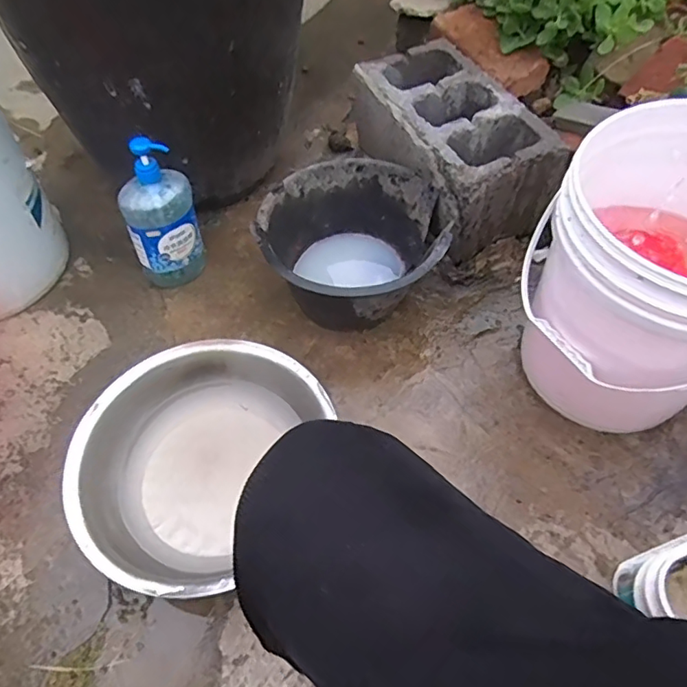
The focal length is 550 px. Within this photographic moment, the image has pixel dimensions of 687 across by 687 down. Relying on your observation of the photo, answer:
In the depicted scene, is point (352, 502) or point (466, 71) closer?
point (352, 502)

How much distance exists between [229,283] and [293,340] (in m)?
0.170

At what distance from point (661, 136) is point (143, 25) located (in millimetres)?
670

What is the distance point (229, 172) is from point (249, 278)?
0.653 feet

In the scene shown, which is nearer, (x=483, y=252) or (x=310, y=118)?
(x=483, y=252)

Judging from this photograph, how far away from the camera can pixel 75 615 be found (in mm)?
708

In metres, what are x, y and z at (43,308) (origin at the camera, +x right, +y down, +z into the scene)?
(-0.521, -0.061, 0.949)

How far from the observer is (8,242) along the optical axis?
2.816ft

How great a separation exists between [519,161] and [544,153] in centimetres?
3.9

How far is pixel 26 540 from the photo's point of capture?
752 mm

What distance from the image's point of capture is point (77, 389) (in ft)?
2.855

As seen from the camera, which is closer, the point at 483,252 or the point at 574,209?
the point at 574,209

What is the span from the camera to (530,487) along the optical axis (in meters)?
0.782

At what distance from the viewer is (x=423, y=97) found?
95.1cm

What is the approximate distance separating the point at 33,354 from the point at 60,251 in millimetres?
198

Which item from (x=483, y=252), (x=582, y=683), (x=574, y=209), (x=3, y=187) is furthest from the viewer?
(x=483, y=252)

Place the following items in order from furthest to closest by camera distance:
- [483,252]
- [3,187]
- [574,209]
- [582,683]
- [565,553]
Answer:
1. [483,252]
2. [3,187]
3. [565,553]
4. [574,209]
5. [582,683]

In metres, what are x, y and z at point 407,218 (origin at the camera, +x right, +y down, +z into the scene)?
(0.112, -0.220, 0.960)

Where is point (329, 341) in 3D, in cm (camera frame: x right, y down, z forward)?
(-2.4, -0.3, 93.7)

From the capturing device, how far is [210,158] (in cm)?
94.2

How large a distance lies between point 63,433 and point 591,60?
3.676 ft

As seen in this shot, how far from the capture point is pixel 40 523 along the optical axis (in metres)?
0.763

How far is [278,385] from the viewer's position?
816 mm
